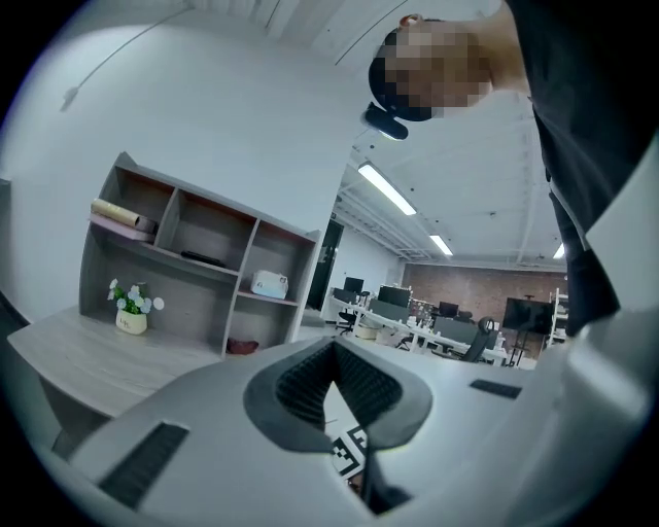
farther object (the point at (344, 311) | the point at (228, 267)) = the point at (344, 311)
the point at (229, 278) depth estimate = 0.56 meters
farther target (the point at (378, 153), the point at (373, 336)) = the point at (373, 336)
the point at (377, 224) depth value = 3.52 meters
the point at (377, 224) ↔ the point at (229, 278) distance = 3.48 meters
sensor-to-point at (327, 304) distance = 3.51 meters
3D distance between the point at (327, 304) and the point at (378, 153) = 3.03 meters
